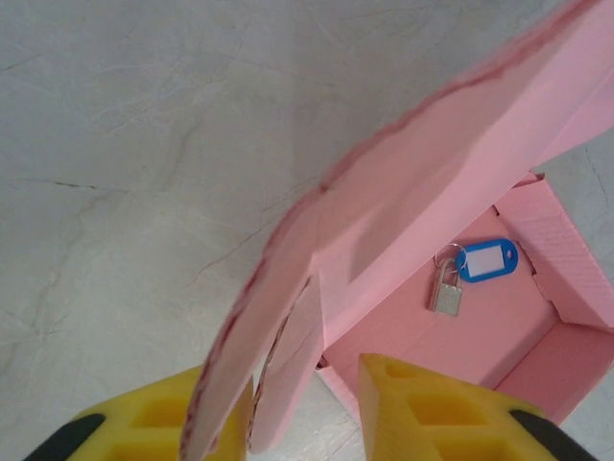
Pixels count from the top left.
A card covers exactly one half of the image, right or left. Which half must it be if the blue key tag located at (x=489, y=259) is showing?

Left.

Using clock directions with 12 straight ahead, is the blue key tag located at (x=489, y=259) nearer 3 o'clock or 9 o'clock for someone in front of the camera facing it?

9 o'clock.

